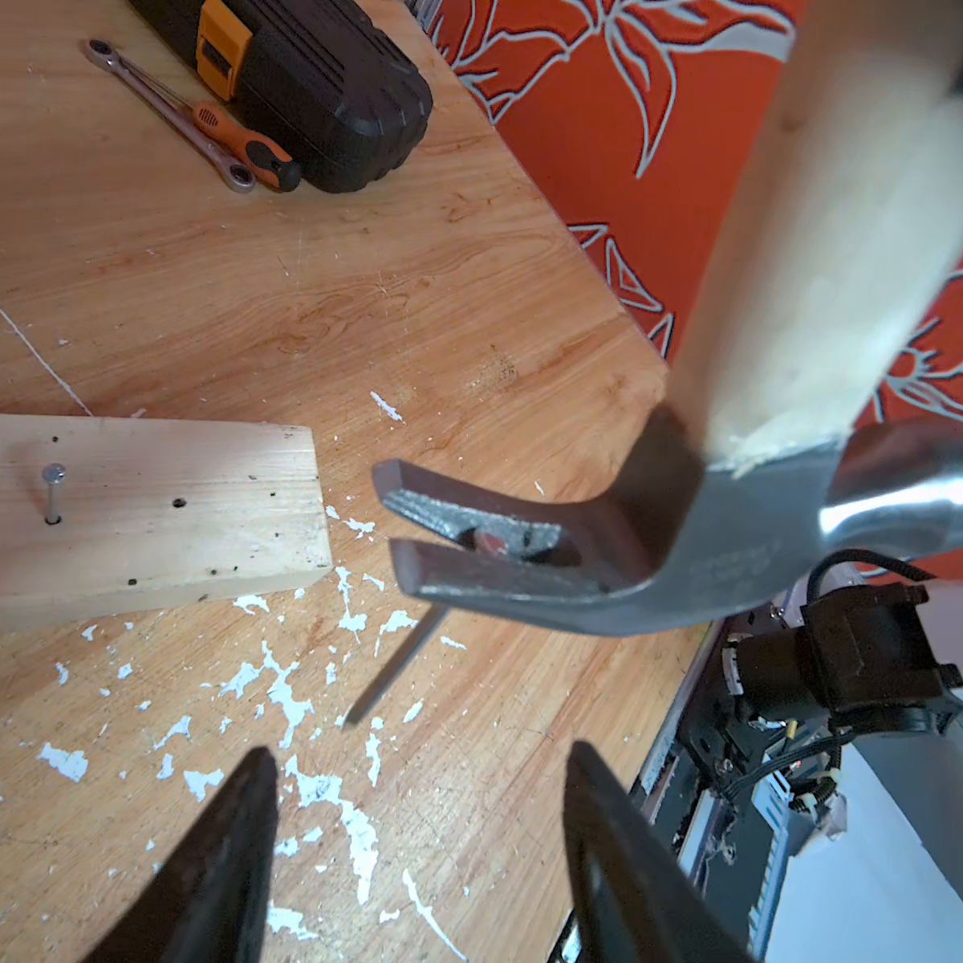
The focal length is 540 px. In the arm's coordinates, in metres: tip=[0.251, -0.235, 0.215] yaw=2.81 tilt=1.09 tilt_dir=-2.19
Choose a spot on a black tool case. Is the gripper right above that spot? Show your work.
Black tool case: at (324, 83)
Going straight down, the gripper lands at: (207, 800)
Error right in the picture ~ -0.016 m (as if seen from straight overhead; perspective puts the point's pixel right of the landing spot)
Error up in the picture ~ 0.431 m
Picture right, in the arm's axes = (cos(yaw), sin(yaw)) = (cos(2.81), sin(2.81)) = (-0.946, 0.326)
Picture up, in the arm's axes = (-sin(yaw), cos(yaw)) = (-0.326, -0.946)
Move = error right * picture right + error up * picture up = -0.016 * (-0.946, 0.326) + 0.431 * (-0.326, -0.946) = (-0.125, -0.413) m
Target = tip + move = (0.251, -0.235) + (-0.125, -0.413) = (0.126, -0.648) m
Length of the move = sqrt((-0.125)**2 + (-0.413)**2) = 0.432 m
Lined up (within 0.02 m)? 0.432 >= 0.02, so no
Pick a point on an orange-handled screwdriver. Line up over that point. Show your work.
Orange-handled screwdriver: at (241, 145)
Going straight down, the gripper lands at: (207, 800)
Error right in the picture ~ -0.059 m (as if seen from straight overhead; perspective puts the point's pixel right of the landing spot)
Error up in the picture ~ 0.396 m
Picture right, in the arm's axes = (cos(yaw), sin(yaw)) = (cos(2.81), sin(2.81)) = (-0.946, 0.326)
Picture up, in the arm's axes = (-sin(yaw), cos(yaw)) = (-0.326, -0.946)
Move = error right * picture right + error up * picture up = -0.059 * (-0.946, 0.326) + 0.396 * (-0.326, -0.946) = (-0.073, -0.394) m
Target = tip + move = (0.251, -0.235) + (-0.073, -0.394) = (0.178, -0.629) m
Length of the move = sqrt((-0.073)**2 + (-0.394)**2) = 0.401 m
Lined up before moving (within 0.02 m)? 0.401 >= 0.02, so no
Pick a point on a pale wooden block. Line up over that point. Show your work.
Pale wooden block: at (33, 534)
Going straight down, the gripper lands at: (207, 800)
Error right in the picture ~ -0.092 m
Error up in the picture ~ 0.084 m
Picture right, in the arm's axes = (cos(yaw), sin(yaw)) = (cos(2.81), sin(2.81)) = (-0.946, 0.326)
Picture up, in the arm's axes = (-sin(yaw), cos(yaw)) = (-0.326, -0.946)
Move = error right * picture right + error up * picture up = -0.092 * (-0.946, 0.326) + 0.084 * (-0.326, -0.946) = (0.060, -0.109) m
Target = tip + move = (0.251, -0.235) + (0.060, -0.109) = (0.311, -0.344) m
Length of the move = sqrt(0.060**2 + (-0.109)**2) = 0.124 m
Lined up before moving (within 0.02 m)? 0.124 >= 0.02, so no
